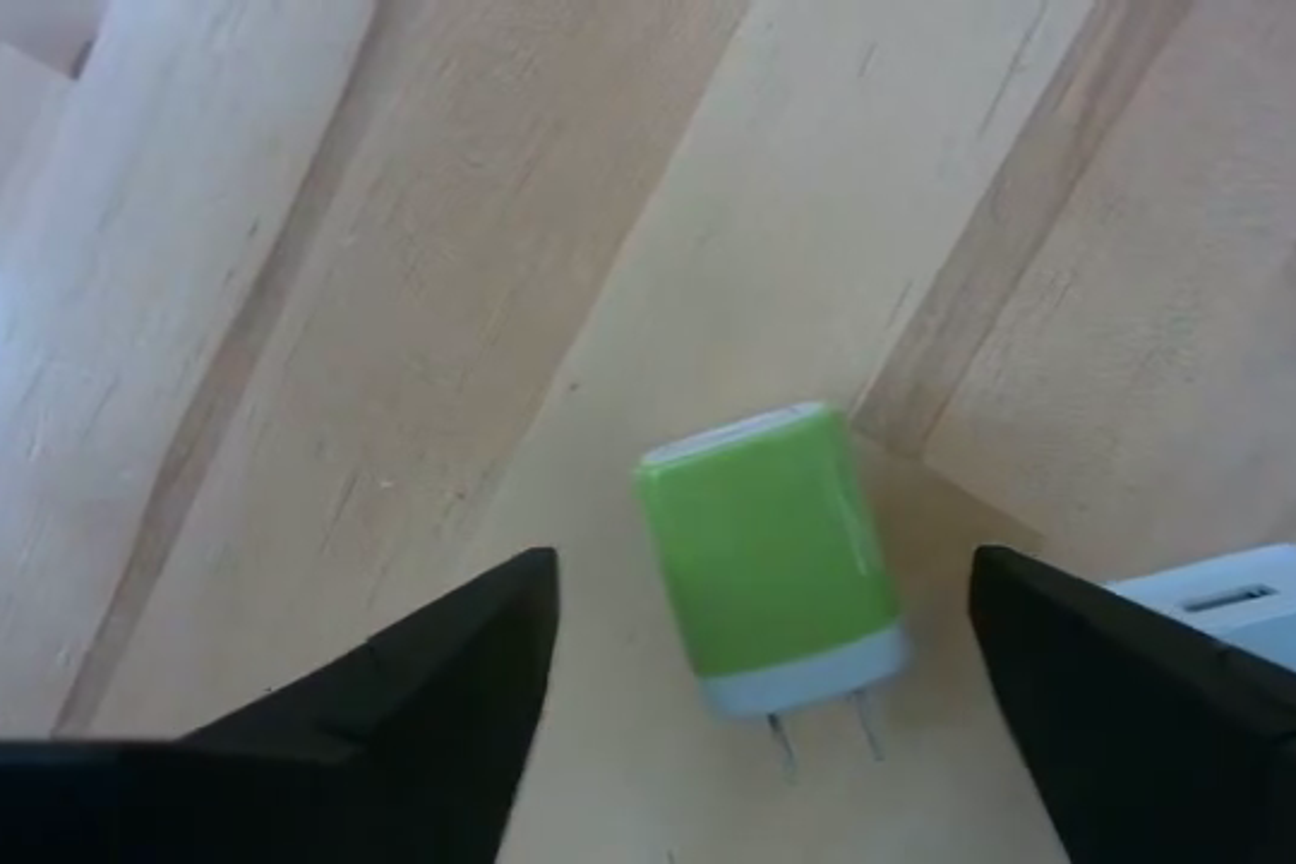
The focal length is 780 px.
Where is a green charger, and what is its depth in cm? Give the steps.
Position in the image: (781, 596)
Edges: (732, 425), (813, 702)
Size in the image = sqrt((813 - 732)**2 + (702 - 425)**2) = 289 px
Physical size ~ 3.6 cm
Depth = focal length * physical size / size in the image = 780 * 3.6 / 289 = 9.7 cm
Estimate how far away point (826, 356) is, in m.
0.119
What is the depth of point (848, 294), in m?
0.118
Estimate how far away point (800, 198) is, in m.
0.116
